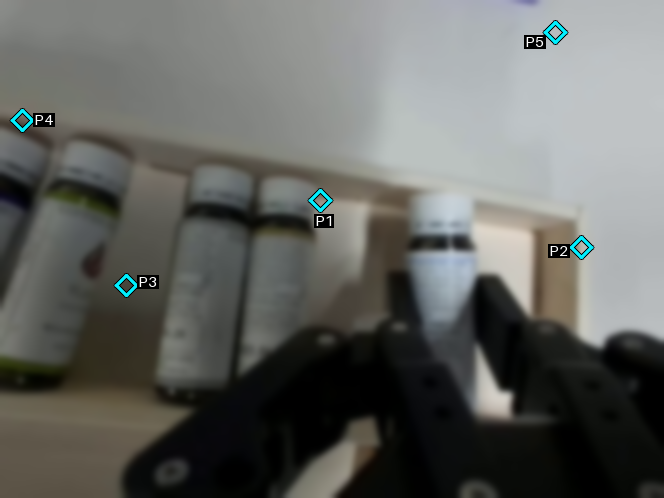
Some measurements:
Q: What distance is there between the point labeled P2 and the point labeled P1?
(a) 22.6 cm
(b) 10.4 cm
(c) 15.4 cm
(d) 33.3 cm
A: (b) 10.4 cm
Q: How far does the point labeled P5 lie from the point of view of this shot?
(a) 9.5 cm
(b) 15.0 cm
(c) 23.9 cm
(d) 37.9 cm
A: (c) 23.9 cm
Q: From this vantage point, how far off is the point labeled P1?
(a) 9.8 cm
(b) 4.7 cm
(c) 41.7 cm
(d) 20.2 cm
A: (d) 20.2 cm
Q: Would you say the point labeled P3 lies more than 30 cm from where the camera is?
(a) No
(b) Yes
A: (a) No
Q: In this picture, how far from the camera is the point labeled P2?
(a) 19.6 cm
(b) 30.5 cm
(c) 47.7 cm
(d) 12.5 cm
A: (a) 19.6 cm
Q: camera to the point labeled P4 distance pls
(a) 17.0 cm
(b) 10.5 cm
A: (a) 17.0 cm
